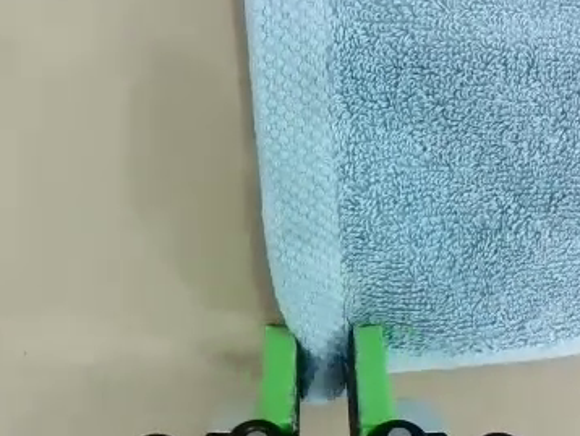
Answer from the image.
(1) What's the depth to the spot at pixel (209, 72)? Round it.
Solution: approx. 13 cm
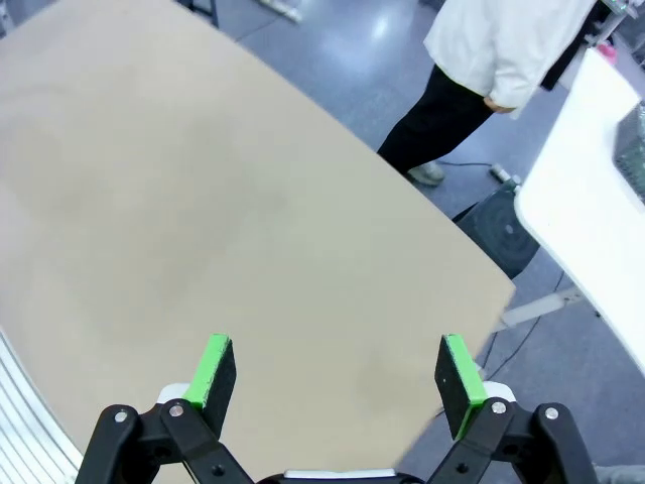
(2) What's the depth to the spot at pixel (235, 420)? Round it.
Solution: approx. 39 cm
